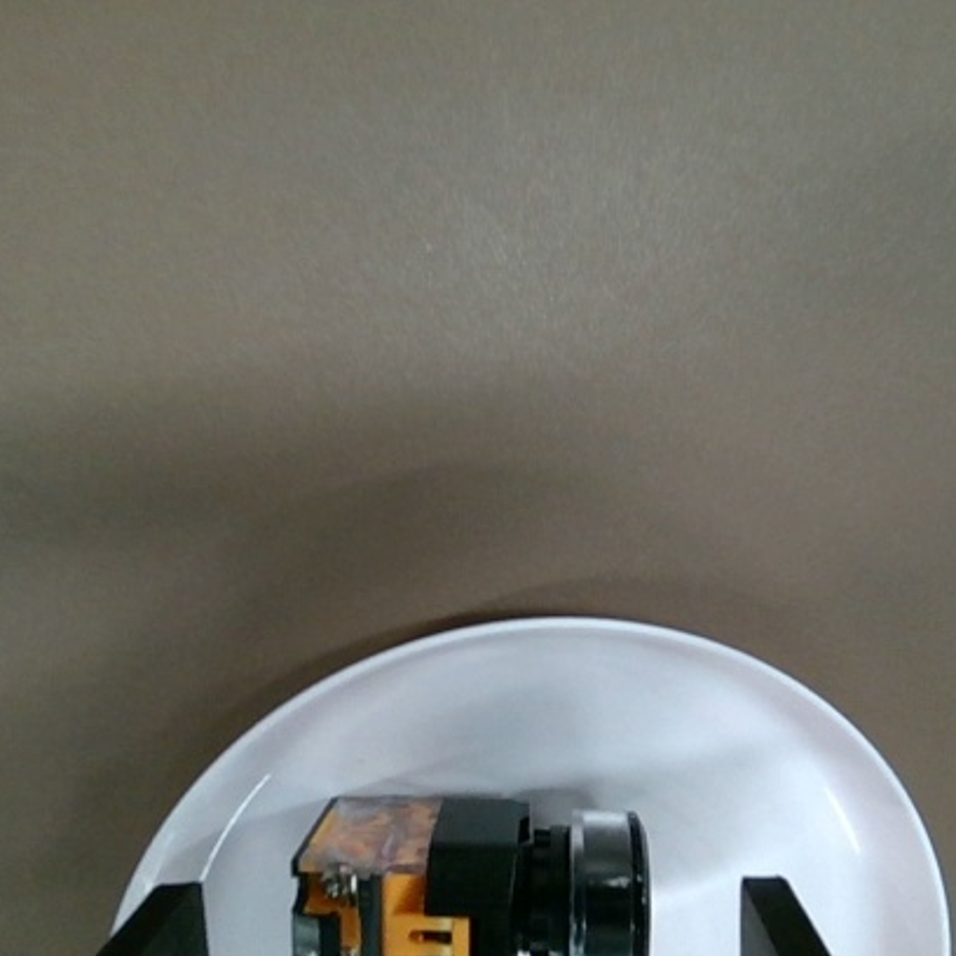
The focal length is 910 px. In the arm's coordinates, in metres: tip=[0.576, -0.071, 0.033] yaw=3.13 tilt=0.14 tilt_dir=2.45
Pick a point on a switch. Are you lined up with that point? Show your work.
Switch: pixel (458, 903)
Where the gripper would land: (470, 878)
Gap right in the picture ≈ -0.003 m
Gap up in the picture ≈ -0.003 m
Picture right, in the arm's axes = (cos(yaw), sin(yaw)) = (cos(3.13), sin(3.13)) = (-1.000, 0.012)
Picture up, in the arm's axes = (-sin(yaw), cos(yaw)) = (-0.012, -1.000)
Move = gap right × picture right + gap up × picture up = -0.003 × (-1.000, 0.012) + (-0.003) × (-0.012, -1.000) = (0.003, 0.003) m
Goal = tip + move = (0.576, -0.071) + (0.003, 0.003) = (0.579, -0.068) m
Distance to move = √(0.003² + 0.003²) = 0.004 m
Lined up (within 0.02 m)? 0.004 < 0.02, so yes
